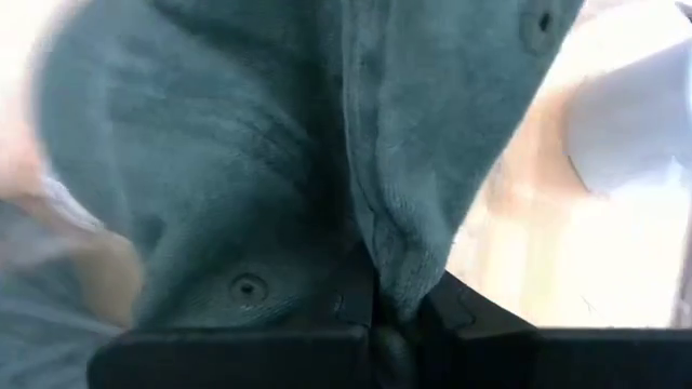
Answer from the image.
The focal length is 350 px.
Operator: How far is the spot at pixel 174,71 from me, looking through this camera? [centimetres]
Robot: 16 centimetres.
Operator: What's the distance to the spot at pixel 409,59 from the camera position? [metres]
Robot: The spot at pixel 409,59 sits about 0.10 metres away.
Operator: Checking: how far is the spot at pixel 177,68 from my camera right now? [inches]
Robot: The depth is 6 inches.
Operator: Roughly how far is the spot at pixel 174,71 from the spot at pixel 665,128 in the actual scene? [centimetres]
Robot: ~24 centimetres
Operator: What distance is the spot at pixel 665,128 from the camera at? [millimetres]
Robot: Roughly 176 millimetres from the viewpoint.
